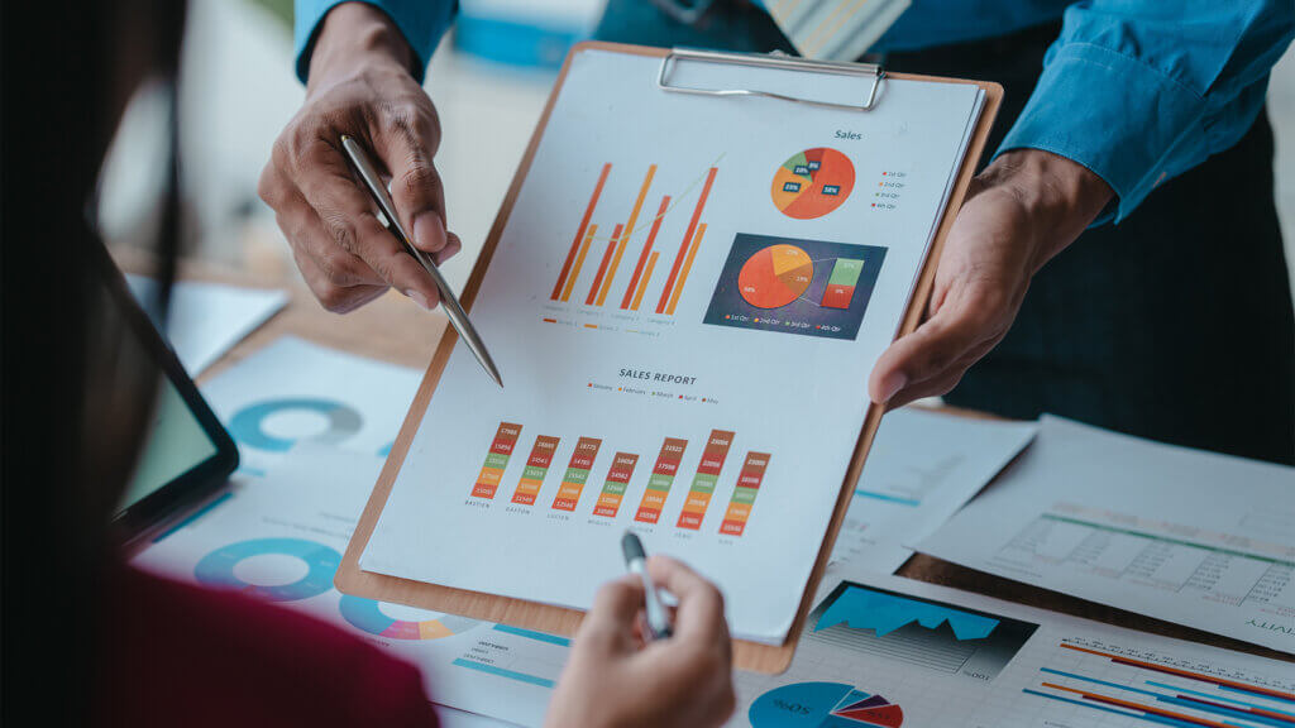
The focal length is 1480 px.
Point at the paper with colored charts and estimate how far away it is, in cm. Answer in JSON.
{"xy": [677, 335], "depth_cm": 72.8}
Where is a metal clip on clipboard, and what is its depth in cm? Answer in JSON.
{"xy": [770, 63], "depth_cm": 78.9}
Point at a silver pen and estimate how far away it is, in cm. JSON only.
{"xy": [420, 257], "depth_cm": 75.9}
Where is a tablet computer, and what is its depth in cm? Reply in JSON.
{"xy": [171, 427], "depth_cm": 85.1}
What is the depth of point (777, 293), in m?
0.726
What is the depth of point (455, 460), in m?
0.724
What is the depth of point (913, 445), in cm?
93.6
